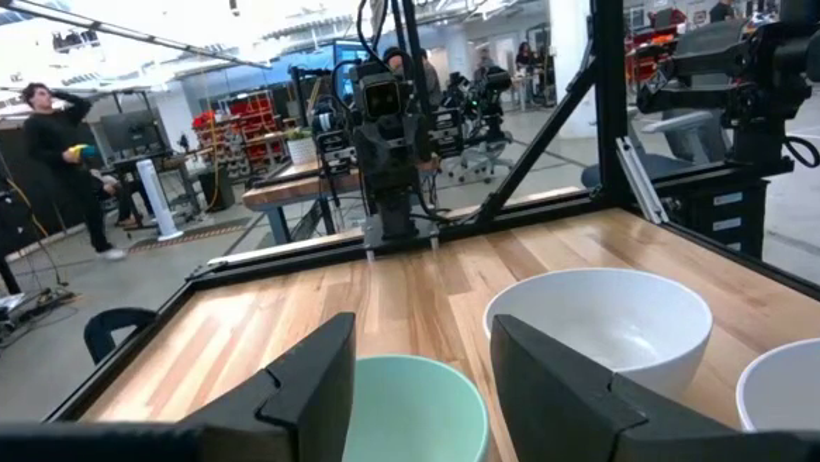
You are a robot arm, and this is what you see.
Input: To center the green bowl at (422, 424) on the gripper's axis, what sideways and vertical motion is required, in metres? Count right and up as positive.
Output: 0.011, -0.150
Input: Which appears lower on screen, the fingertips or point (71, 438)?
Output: point (71, 438)
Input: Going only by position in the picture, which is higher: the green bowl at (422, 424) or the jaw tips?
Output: the jaw tips
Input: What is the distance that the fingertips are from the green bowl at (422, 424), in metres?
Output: 0.211
